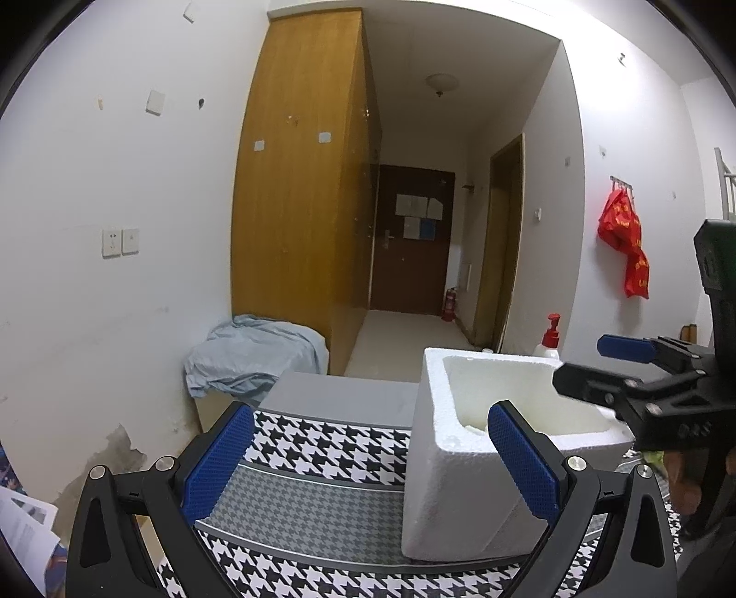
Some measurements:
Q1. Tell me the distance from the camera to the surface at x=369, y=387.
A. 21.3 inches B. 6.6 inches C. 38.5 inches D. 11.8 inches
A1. A

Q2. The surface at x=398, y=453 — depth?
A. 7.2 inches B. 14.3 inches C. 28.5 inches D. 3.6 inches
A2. B

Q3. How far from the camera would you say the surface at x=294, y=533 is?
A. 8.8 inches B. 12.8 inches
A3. A

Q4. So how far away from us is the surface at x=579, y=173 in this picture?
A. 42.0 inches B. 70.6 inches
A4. A

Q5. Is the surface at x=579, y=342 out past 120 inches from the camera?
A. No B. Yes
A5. A

